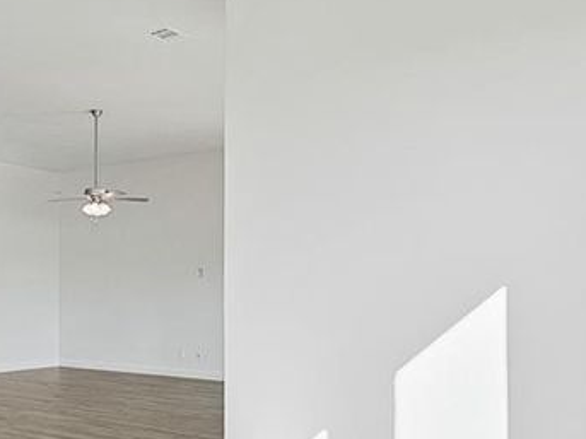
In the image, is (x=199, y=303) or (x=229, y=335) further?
(x=199, y=303)

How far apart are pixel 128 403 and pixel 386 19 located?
5680mm

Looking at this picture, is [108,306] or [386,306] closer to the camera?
[386,306]

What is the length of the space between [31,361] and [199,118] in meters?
5.06

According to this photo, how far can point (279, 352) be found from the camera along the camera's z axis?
12.3ft

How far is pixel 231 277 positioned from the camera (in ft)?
12.9

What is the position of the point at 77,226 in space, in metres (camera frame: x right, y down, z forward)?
(-3.45, 0.10, 12.03)

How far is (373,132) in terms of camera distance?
3.64m

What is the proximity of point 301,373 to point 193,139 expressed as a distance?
6.92 metres

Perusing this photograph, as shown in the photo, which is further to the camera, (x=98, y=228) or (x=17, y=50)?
(x=98, y=228)

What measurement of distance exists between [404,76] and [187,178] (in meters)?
7.89

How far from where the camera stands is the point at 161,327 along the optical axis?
438 inches

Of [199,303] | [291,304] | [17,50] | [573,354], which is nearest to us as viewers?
[573,354]

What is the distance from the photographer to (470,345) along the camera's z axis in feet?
11.0

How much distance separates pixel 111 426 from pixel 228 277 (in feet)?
11.2

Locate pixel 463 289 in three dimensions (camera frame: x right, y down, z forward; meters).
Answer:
(0.68, 0.30, 3.38)

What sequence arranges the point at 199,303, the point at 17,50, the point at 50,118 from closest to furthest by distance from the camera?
the point at 17,50, the point at 50,118, the point at 199,303

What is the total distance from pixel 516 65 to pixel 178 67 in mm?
4242

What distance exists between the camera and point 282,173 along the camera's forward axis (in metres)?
3.85

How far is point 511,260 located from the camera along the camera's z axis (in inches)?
130

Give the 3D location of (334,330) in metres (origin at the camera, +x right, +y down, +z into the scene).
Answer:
(0.17, 0.52, 3.64)

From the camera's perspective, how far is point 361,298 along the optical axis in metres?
3.59

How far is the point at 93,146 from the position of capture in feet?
33.9
